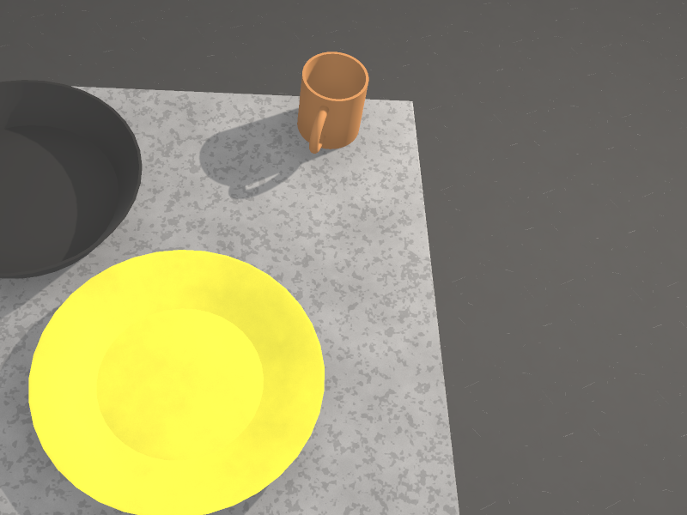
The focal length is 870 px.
I'm trying to tell which is farther from the camera, the plate at <176, 384> or the mug at <329, 112>.
The mug
How far away does the spot at <26, 353> sit from the point where this was shot? In metres, please.
~0.804 m
How far off is the spot at <677, 88> from whoever took this picture? In metres, please.
~2.247 m
Estimate how far from the lens the spot at <258, 4> is. In metres, please.
~2.238 m
Tell me how far into the scene the spot at <112, 78> sits, measured from the camera. In metres, please.
~2.052 m
Distance of the spot at <316, 265> from the lens? In metres, please.
~0.889 m
